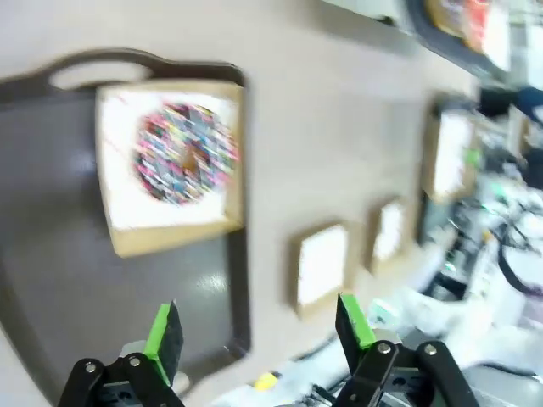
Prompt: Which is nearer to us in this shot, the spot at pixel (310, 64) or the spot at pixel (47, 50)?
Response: the spot at pixel (47, 50)

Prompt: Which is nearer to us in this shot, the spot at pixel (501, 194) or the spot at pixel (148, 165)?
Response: the spot at pixel (148, 165)

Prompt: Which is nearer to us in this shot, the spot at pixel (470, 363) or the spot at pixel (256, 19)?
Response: the spot at pixel (256, 19)

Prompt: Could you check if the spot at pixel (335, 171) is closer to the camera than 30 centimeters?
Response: nope

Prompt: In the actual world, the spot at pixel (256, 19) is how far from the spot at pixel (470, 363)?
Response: 99.3 centimeters

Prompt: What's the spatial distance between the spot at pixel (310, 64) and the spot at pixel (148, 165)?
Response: 25.3 centimeters

